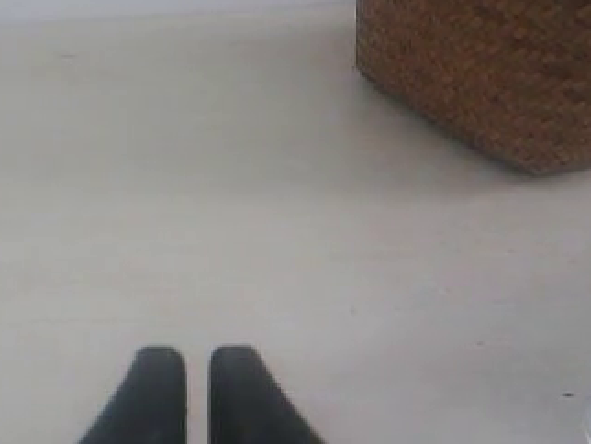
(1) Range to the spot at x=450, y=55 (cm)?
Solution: 48 centimeters
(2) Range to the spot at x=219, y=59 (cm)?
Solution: 60 centimeters
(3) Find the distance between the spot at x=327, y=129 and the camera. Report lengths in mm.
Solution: 527 millimeters
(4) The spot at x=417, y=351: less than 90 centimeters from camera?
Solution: Yep
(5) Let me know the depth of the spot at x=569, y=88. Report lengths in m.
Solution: 0.45 meters
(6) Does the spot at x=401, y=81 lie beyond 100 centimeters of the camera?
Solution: Nope
